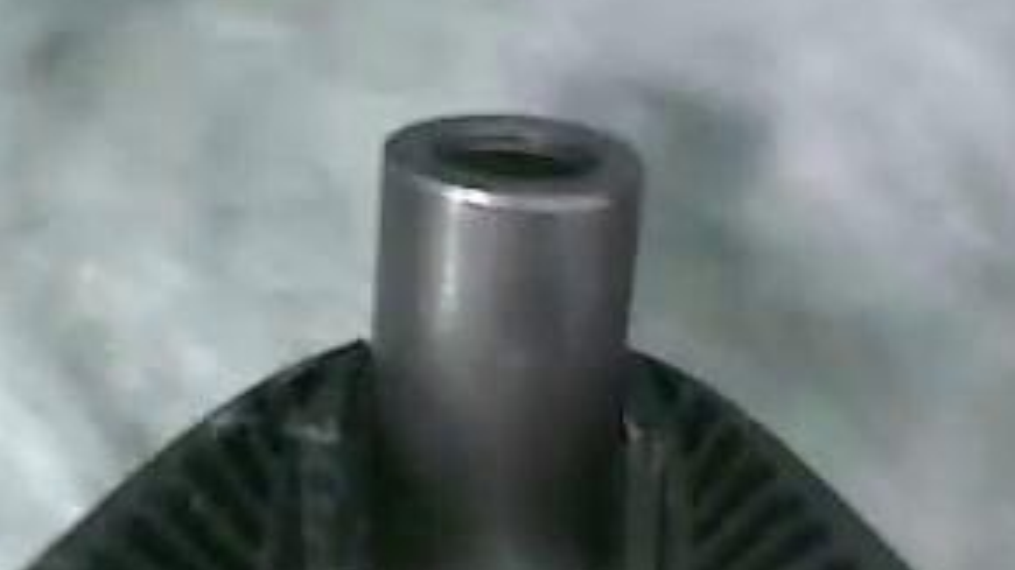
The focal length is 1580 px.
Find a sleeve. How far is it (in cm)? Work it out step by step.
Pixel: (509, 302)
Endpoints: (377, 370), (621, 392)
Size in pixels = sqrt((621 - 377)^2 + (392 - 370)^2) = 245 px
Actual size: about 1.8 cm
Distance = focal length * actual size / size in pixels = 1580 * 1.8 / 245 = 11.6 cm
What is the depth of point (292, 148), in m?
0.155
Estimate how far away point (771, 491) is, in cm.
11.2
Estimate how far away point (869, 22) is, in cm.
15.5
